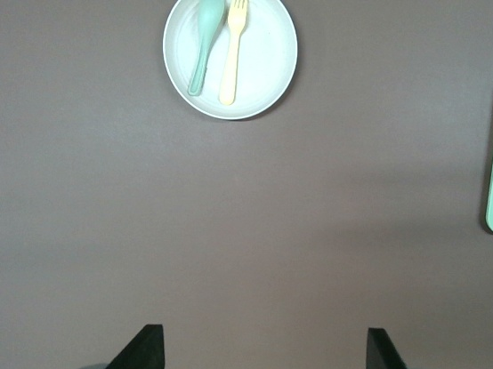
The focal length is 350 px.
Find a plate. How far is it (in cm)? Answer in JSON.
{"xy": [268, 48], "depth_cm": 52.4}
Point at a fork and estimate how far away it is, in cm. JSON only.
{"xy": [238, 24], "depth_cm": 50.9}
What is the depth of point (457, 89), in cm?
53.8
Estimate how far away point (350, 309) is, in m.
0.61
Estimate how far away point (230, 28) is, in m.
0.51
